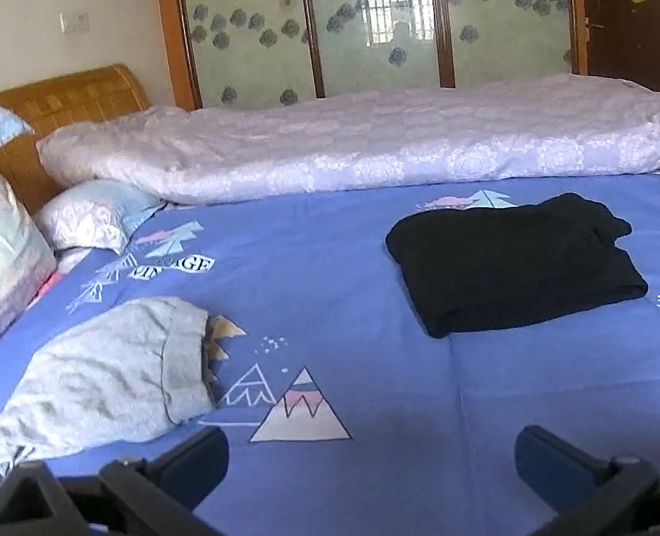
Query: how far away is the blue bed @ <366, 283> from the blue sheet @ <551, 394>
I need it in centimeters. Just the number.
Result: 29.1
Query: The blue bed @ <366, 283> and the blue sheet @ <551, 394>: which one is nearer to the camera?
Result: blue sheet
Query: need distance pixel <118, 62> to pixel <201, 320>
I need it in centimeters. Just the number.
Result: 192.6
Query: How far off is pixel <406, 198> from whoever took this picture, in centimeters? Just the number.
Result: 85.4
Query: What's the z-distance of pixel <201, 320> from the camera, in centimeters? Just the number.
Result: 48.3
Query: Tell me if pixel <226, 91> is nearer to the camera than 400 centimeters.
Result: yes
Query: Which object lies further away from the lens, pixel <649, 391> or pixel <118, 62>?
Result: pixel <118, 62>
